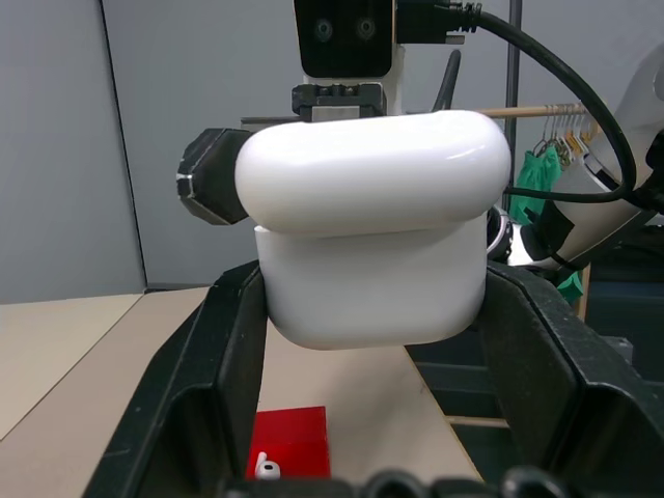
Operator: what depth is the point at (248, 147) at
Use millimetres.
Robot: 74 millimetres
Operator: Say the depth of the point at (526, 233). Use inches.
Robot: 13.4 inches
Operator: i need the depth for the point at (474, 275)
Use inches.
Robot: 3.4 inches
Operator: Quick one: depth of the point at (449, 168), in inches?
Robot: 2.7 inches
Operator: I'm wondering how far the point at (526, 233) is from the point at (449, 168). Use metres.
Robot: 0.305 metres
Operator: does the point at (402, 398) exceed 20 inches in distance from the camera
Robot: No
